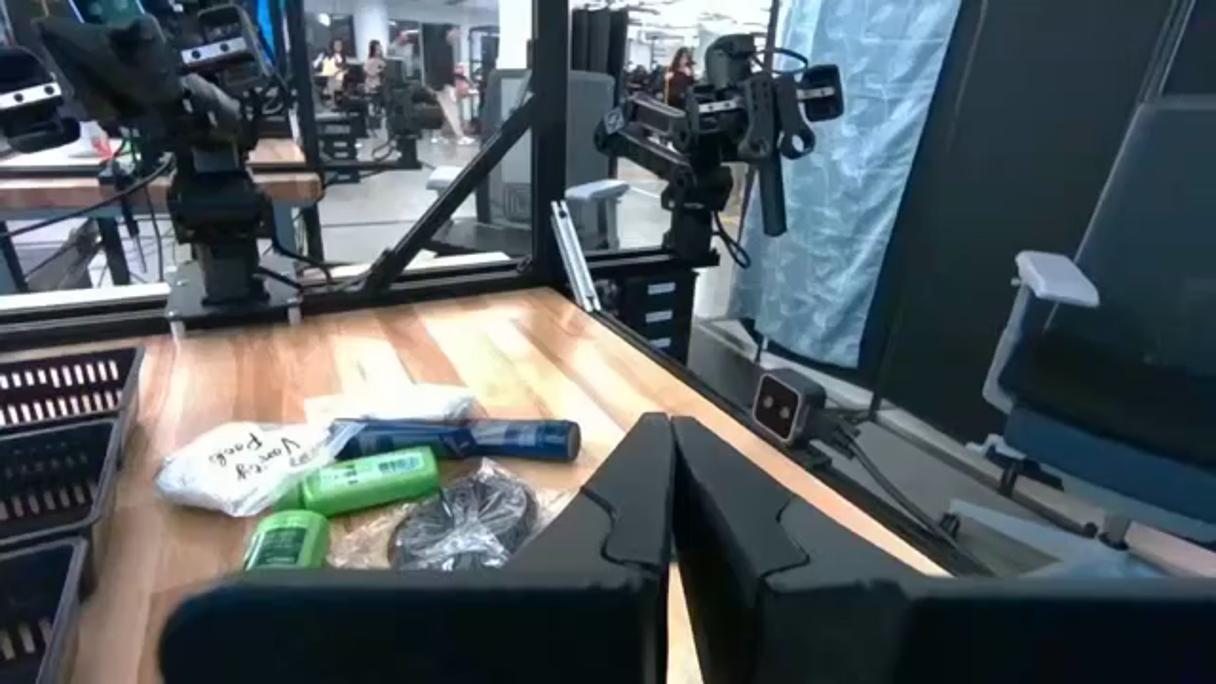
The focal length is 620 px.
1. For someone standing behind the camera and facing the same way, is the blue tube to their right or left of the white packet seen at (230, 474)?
right
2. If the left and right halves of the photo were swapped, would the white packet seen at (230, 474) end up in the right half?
yes
